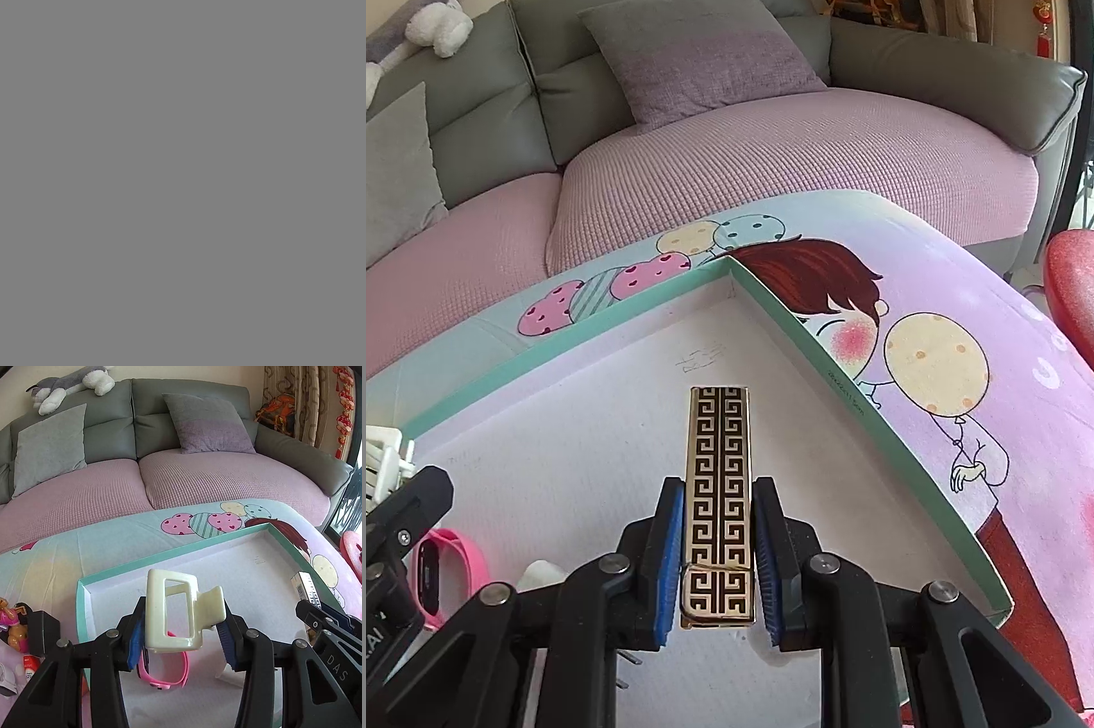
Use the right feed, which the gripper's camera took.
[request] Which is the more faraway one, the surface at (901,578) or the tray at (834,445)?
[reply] tray at (834,445)
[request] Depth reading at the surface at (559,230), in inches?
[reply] 17.9
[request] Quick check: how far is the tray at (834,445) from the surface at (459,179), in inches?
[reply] 35.5
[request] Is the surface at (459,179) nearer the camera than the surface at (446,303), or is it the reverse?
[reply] surface at (446,303)
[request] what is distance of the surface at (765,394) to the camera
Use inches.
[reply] 7.8
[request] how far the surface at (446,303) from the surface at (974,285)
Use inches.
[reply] 20.2
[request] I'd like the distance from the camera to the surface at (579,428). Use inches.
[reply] 8.0
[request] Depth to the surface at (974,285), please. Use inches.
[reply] 8.8
